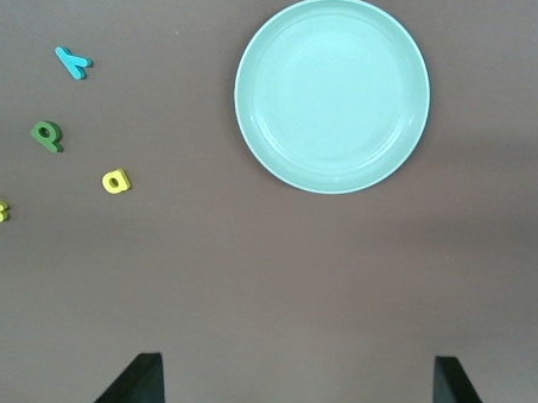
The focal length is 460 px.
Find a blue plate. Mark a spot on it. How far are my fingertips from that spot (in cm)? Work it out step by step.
Where the fingertips would meet: pixel (302, 366), depth ≈ 16.4 cm
Blue plate: pixel (334, 90), depth ≈ 48.5 cm
Forward = object depth - fingertip depth = 48.5 - 16.4 = 32.1 cm
Right of the fingertips ≈ 1.2 cm
Down from the fingertips ≈ -17.4 cm
Distance = sqrt(forward^2 + right^2 + down^2) = sqrt(32.1^2 + 1.2^2 + (-17.4)^2) = 36.5 cm
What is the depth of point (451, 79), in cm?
48.8
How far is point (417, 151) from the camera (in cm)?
51.3
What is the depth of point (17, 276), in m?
0.56
